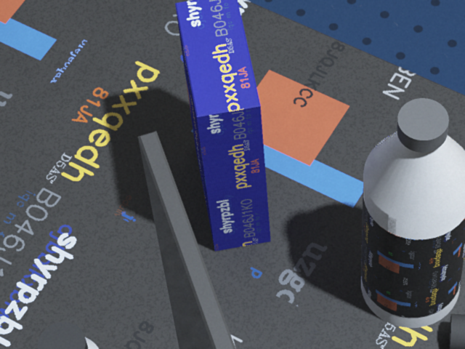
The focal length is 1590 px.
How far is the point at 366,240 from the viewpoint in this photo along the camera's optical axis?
1.033m

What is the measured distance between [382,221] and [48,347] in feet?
0.727

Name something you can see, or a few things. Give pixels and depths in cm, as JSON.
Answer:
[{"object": "box", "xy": [225, 121], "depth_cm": 99.6}]

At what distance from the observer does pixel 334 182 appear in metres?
1.157

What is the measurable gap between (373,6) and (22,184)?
1006mm

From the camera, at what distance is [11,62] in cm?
123.1

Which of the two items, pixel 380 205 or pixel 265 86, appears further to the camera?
pixel 265 86

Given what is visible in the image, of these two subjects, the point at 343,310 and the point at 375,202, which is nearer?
the point at 375,202

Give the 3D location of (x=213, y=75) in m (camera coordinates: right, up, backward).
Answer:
(-0.012, 0.063, -1.002)

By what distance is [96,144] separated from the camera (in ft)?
3.891

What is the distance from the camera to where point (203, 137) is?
1.007 meters

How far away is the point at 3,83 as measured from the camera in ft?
4.004

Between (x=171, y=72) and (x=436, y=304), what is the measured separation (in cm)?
28.9

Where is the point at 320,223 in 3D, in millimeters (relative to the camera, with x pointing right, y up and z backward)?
(63, -35, -1139)

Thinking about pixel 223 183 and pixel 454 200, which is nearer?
pixel 454 200

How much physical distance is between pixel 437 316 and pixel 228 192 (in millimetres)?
167

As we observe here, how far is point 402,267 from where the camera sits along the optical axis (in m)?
1.021

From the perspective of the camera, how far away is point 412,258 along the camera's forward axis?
100.8cm
